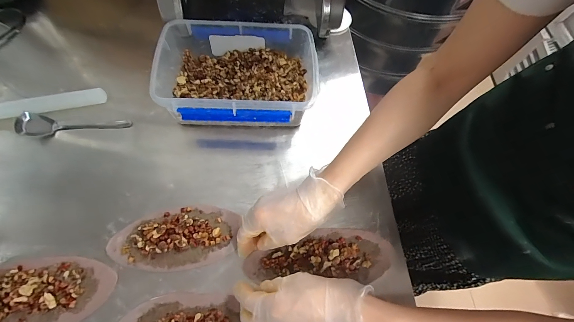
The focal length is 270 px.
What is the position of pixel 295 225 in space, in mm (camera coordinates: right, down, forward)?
(10, 78, 320)

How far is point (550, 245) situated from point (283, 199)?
44.6cm

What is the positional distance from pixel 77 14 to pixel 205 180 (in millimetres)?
589

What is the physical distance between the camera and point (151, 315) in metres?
0.351

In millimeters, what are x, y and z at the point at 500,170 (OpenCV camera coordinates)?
(367, 16, 458)

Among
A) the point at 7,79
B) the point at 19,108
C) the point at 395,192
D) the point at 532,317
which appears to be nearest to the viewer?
the point at 532,317

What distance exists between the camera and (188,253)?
382mm

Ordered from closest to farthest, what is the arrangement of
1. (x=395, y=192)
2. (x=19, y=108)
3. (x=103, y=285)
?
(x=103, y=285)
(x=19, y=108)
(x=395, y=192)

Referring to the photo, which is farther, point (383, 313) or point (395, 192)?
point (395, 192)

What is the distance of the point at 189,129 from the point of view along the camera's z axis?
1.575 ft

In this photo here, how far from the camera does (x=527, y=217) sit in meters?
0.444

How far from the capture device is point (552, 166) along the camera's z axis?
16.17 inches

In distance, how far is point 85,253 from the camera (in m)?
0.376

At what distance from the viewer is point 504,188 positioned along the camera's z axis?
461mm

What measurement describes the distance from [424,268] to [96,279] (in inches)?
28.09

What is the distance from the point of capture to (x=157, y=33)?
73.7 cm

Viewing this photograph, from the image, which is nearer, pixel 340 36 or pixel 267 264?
pixel 267 264

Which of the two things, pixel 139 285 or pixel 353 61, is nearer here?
pixel 139 285

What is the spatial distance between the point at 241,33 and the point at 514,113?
47.6cm

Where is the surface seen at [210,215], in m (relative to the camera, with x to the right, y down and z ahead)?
(-0.116, 0.083, 0.406)

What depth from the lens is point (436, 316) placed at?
0.881 ft

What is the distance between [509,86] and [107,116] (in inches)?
27.08

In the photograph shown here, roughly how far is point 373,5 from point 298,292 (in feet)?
2.158
